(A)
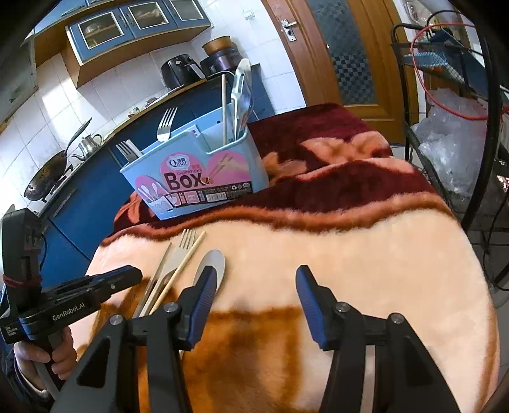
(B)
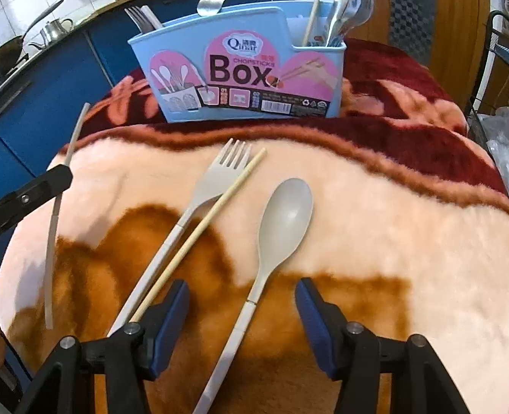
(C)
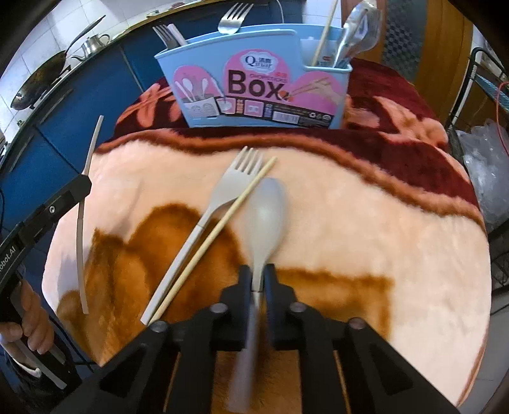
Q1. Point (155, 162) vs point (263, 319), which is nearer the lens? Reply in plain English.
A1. That's point (263, 319).

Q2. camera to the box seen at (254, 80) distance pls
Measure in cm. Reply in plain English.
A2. Depth: 14.3 centimetres.

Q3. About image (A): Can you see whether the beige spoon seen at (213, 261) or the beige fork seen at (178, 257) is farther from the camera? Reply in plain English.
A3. Probably the beige fork.

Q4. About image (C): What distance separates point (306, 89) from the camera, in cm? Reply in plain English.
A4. Maybe 14.2 centimetres.

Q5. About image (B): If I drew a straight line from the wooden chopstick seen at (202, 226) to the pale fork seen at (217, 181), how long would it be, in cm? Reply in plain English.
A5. About 3.7 centimetres, straight-line.

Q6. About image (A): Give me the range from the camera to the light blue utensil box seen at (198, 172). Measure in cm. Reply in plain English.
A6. About 22.0 centimetres.

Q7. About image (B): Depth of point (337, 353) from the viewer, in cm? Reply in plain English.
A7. Somewhere near 6.5 centimetres.

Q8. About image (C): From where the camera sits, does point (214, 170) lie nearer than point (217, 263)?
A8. no

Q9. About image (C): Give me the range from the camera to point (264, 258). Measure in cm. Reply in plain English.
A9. Around 12.5 centimetres.

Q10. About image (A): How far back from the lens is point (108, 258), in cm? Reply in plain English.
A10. 27.8 centimetres, roughly.

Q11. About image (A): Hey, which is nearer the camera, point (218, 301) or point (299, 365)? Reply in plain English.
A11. It looks like point (299, 365) is nearer.

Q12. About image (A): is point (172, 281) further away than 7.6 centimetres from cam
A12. yes

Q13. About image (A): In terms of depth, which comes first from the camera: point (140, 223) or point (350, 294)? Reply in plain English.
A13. point (350, 294)

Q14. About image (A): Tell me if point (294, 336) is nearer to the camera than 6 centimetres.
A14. no

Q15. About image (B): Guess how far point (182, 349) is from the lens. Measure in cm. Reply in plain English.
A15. It's 10.5 centimetres away.

